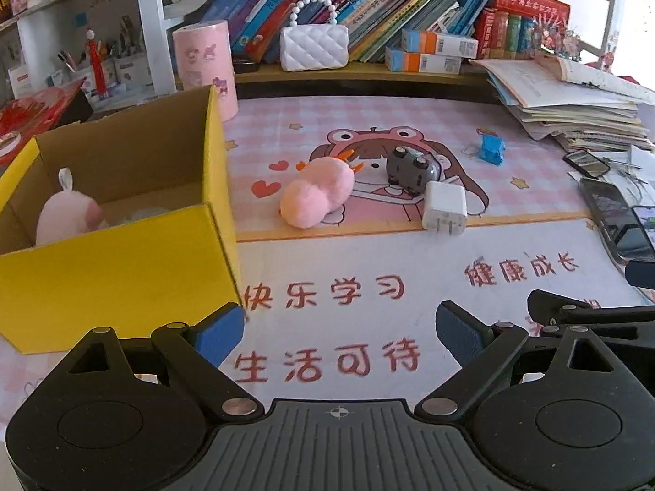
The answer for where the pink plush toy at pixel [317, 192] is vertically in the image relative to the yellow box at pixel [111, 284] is up.
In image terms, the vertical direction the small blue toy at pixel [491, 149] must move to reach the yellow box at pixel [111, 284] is down.
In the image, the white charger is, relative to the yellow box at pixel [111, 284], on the right.
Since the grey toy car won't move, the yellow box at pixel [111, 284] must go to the right in the image to meet it.
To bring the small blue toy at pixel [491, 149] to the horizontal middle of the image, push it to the left.
